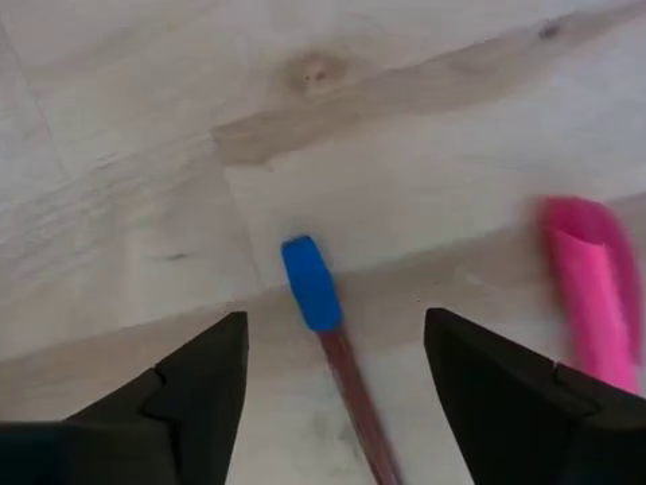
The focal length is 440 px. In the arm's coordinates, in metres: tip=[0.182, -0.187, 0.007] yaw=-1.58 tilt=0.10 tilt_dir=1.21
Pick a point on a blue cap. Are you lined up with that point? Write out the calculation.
Blue cap: pixel (311, 282)
Spot straight below the gripper: (335, 280)
Error right in the picture ~ -0.008 m
Error up in the picture ~ -0.001 m
Picture right, in the arm's axes = (cos(yaw), sin(yaw)) = (cos(-1.58), sin(-1.58)) = (-0.009, -1.000)
Picture up, in the arm's axes = (-sin(yaw), cos(yaw)) = (1.000, -0.009)
Move = error right * picture right + error up * picture up = -0.008 * (-0.009, -1.000) + (-0.001) * (1.000, -0.009) = (-0.001, 0.008) m
Target = tip + move = (0.182, -0.187) + (-0.001, 0.008) = (0.181, -0.179) m
Length of the move = sqrt((-0.001)**2 + 0.008**2) = 0.008 m
Lined up (within 0.02 m)? 0.008 < 0.02, so yes
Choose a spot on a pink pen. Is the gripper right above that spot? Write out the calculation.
Pink pen: pixel (594, 282)
Spot straight below the gripper: (335, 280)
Error right in the picture ~ 0.074 m
Error up in the picture ~ 0.004 m
Picture right, in the arm's axes = (cos(yaw), sin(yaw)) = (cos(-1.58), sin(-1.58)) = (-0.009, -1.000)
Picture up, in the arm's axes = (-sin(yaw), cos(yaw)) = (1.000, -0.009)
Move = error right * picture right + error up * picture up = 0.074 * (-0.009, -1.000) + 0.004 * (1.000, -0.009) = (0.003, -0.074) m
Target = tip + move = (0.182, -0.187) + (0.003, -0.074) = (0.185, -0.261) m
Length of the move = sqrt(0.003**2 + (-0.074)**2) = 0.074 m
Lined up (within 0.02 m)? 0.074 >= 0.02, so no
